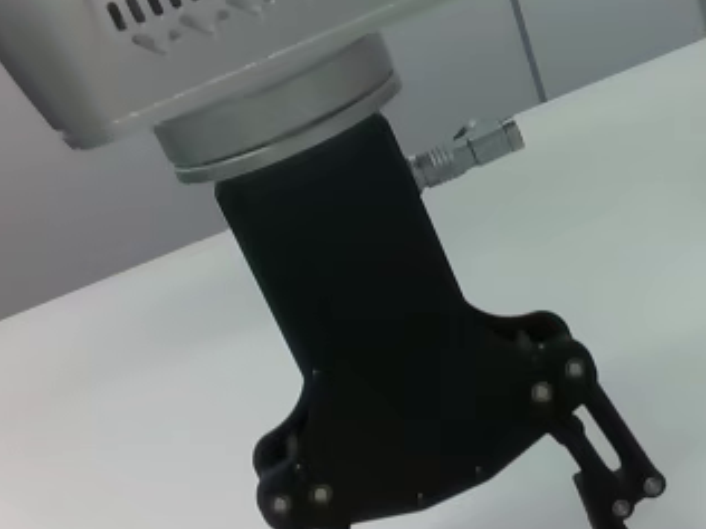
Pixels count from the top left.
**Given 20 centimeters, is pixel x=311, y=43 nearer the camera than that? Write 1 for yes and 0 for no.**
0

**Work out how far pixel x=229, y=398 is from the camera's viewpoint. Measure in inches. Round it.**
22 inches.

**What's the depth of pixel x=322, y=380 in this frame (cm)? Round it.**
Its depth is about 32 centimeters.

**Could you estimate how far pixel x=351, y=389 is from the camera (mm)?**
That's 322 millimeters.

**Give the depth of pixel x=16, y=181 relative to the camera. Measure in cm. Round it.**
Somewhere near 83 centimeters.

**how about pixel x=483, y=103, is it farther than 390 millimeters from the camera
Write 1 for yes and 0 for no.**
1

